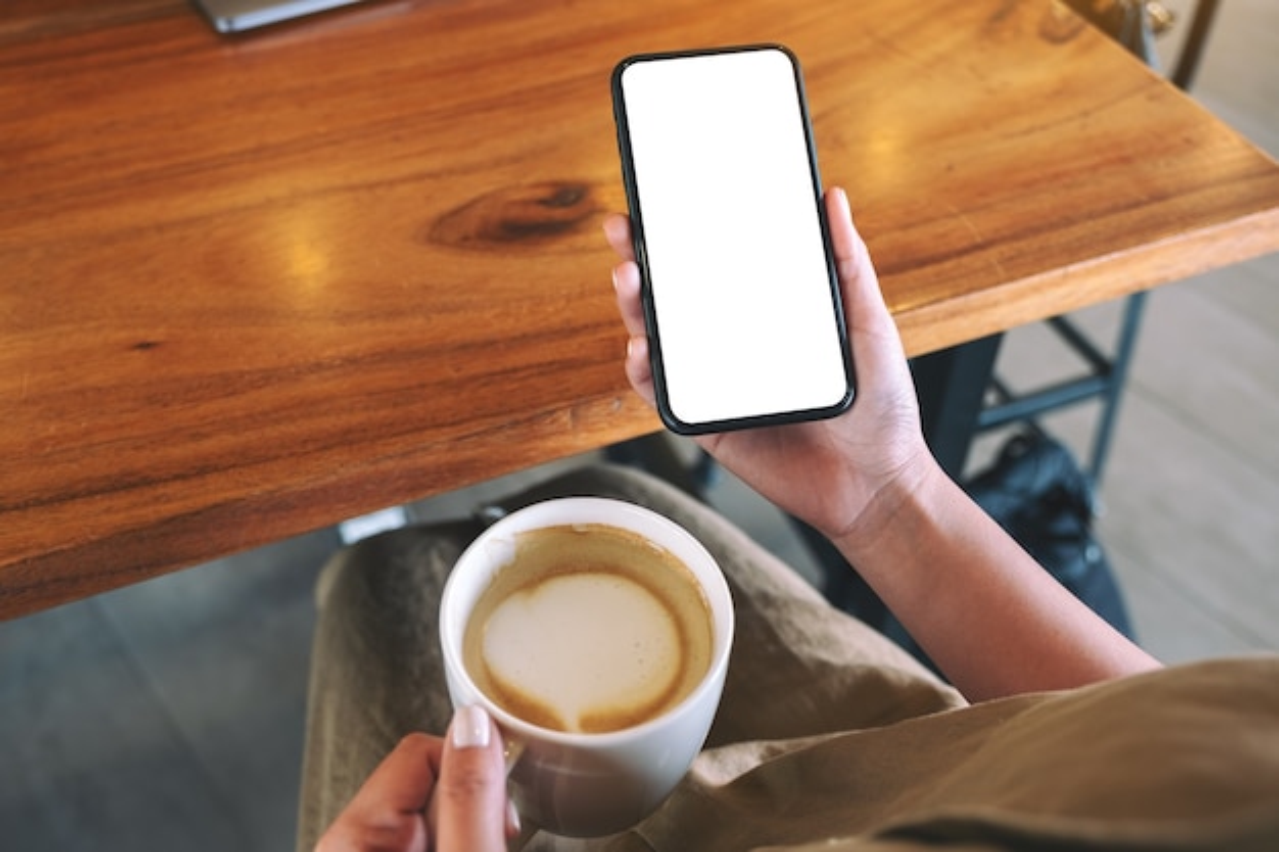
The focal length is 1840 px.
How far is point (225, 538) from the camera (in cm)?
65.3
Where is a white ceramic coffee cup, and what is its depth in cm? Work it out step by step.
Location: (591, 759)
Opposite edges: (562, 501), (611, 832)
Apparent size = sqrt((611 - 562)^2 + (832 - 501)^2) = 335 px
Actual size ≈ 11.0 cm
Distance = focal length * actual size / apparent size = 1840 * 11.0 / 335 = 60.4 cm
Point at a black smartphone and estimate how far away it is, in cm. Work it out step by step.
Location: (732, 238)
Opposite edges: (695, 54), (765, 421)
Apparent size = sqrt((765 - 695)^2 + (421 - 54)^2) = 374 px
Actual size ≈ 14.0 cm
Distance = focal length * actual size / apparent size = 1840 * 14.0 / 374 = 68.9 cm
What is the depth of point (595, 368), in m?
0.694
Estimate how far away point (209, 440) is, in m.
0.662
